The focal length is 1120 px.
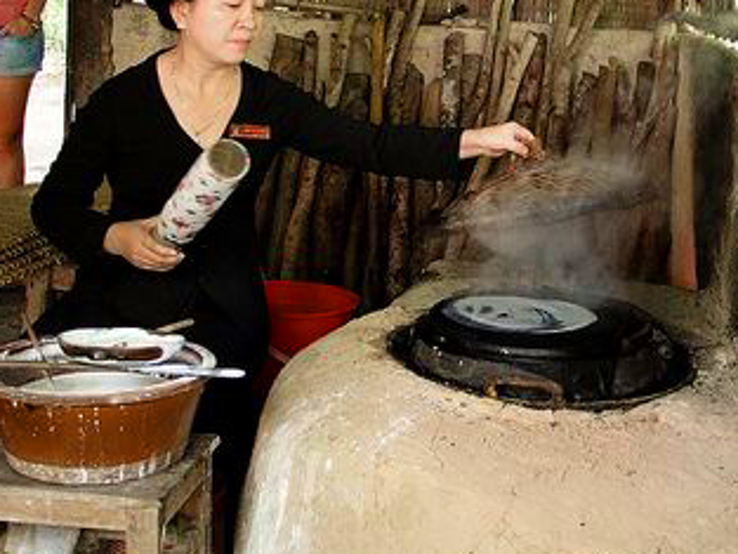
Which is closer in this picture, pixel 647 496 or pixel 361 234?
pixel 647 496

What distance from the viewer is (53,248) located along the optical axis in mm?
4360

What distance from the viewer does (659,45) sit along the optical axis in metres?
5.24

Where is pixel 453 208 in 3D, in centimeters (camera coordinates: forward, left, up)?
(393, -30, 24)

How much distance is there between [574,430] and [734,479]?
0.37 meters

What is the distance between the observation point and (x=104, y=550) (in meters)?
3.22

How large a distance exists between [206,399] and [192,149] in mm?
711

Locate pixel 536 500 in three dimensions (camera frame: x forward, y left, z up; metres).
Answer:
(2.33, -0.35, -0.46)

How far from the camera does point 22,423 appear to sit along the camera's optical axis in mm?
2462

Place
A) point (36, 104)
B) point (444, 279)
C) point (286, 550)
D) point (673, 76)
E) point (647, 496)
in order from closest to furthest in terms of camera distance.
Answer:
point (647, 496)
point (286, 550)
point (444, 279)
point (673, 76)
point (36, 104)

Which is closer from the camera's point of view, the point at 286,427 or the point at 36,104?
the point at 286,427

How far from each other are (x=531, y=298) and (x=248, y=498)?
101cm

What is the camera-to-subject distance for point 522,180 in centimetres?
360

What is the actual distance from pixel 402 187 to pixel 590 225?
1.75m

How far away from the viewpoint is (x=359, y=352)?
120 inches

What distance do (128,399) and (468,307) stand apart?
1096mm

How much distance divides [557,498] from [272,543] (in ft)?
2.61

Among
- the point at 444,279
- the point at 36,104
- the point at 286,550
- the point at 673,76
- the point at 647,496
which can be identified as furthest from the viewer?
the point at 36,104

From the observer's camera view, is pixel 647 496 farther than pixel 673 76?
No

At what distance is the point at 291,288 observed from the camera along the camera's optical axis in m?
4.52

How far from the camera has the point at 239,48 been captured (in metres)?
3.16

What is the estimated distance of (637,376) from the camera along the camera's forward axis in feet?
9.31

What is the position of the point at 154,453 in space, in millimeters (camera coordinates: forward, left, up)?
(2542, 464, -383)
